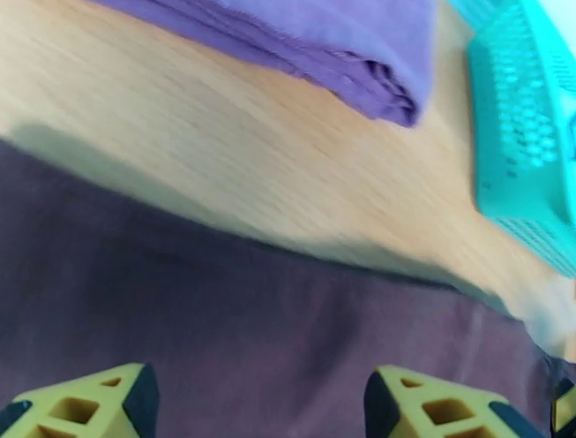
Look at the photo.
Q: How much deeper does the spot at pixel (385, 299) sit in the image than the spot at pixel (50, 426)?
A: 14.3 cm.
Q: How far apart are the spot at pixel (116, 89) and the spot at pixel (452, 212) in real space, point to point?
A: 23.9 cm.
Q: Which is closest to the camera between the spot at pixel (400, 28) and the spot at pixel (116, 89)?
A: The spot at pixel (116, 89).
